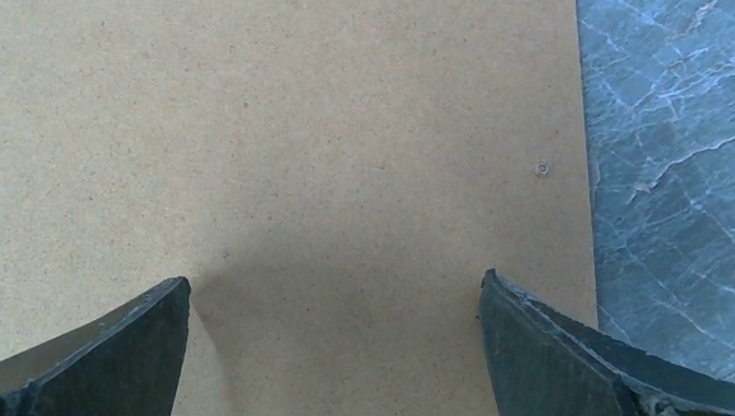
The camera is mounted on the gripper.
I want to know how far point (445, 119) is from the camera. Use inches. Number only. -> 6.5
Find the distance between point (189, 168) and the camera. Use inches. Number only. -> 6.5
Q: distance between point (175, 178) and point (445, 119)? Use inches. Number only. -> 3.3
